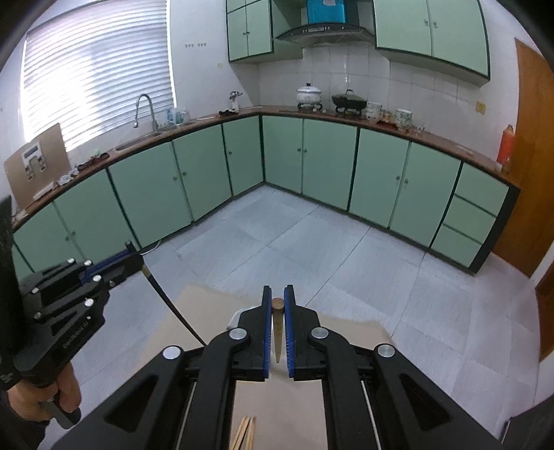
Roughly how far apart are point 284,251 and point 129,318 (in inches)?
44.25

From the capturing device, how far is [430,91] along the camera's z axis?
45.14 inches

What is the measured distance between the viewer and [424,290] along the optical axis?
1090 millimetres

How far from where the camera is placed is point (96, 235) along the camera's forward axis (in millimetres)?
1077

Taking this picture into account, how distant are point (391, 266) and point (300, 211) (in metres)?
0.890

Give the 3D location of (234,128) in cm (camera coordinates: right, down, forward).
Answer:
(-35.9, -82.2, 168.4)

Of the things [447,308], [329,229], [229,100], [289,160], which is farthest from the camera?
[229,100]

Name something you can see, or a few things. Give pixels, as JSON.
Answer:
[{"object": "wooden chopstick", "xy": [278, 327]}]

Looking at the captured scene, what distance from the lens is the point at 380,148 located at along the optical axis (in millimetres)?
1262

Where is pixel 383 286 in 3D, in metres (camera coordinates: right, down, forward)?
(0.647, 0.368, 1.154)

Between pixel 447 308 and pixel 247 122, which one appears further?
pixel 247 122

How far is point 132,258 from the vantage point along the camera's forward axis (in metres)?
0.151

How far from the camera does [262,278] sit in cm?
126.9

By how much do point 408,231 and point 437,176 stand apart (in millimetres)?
487

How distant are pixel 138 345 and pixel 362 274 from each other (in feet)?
4.584

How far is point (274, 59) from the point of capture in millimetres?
1830

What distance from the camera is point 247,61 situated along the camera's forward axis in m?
1.875

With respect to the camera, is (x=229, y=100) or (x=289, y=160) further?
(x=229, y=100)
